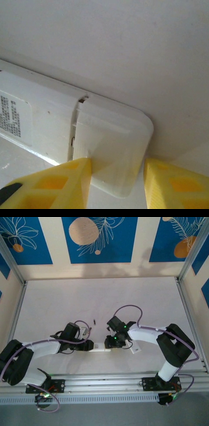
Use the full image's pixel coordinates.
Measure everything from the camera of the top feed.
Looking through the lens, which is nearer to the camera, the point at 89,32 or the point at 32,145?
the point at 89,32

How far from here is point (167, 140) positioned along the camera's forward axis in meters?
0.083

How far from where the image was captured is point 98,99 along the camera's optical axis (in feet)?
0.290

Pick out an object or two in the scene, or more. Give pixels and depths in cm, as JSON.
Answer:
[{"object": "battery cover", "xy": [108, 139], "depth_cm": 8.2}]

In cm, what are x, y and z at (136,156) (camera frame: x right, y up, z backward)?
(1.5, -2.5, -8.1)

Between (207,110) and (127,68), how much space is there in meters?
0.040

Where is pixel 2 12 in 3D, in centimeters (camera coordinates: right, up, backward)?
(-6.0, 5.5, -10.5)

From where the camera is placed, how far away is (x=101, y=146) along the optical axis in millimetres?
85

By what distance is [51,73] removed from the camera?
10.3 cm

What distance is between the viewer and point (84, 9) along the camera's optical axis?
0.081 meters

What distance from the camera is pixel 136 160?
0.082m

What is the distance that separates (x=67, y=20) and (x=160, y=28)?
47 mm

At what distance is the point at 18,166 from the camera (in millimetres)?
159

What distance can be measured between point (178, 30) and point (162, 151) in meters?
0.058

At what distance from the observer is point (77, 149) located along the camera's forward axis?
0.298 feet

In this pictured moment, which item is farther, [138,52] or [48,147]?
[48,147]

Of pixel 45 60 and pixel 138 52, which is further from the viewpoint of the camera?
pixel 45 60

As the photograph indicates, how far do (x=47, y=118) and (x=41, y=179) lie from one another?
0.032m
